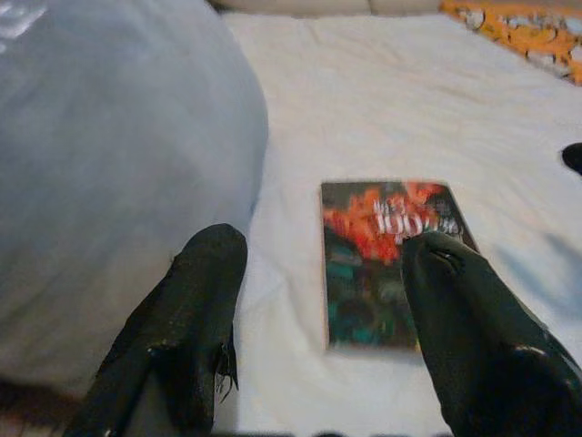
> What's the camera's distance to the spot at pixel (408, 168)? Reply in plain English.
Along the camera's viewing axis, the spot at pixel (408, 168) is 46.1 cm out.
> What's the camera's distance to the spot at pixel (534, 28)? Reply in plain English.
Along the camera's viewing axis, the spot at pixel (534, 28) is 89.0 cm out.
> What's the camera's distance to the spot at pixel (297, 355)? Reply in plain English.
Along the camera's viewing axis, the spot at pixel (297, 355) is 27.5 cm out.
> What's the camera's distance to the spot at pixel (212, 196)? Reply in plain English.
Along the camera's viewing axis, the spot at pixel (212, 196) is 21.6 cm out.
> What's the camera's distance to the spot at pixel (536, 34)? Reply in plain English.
Along the camera's viewing axis, the spot at pixel (536, 34) is 85.9 cm out.
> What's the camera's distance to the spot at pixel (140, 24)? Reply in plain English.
Along the camera's viewing axis, the spot at pixel (140, 24) is 21.2 cm out.
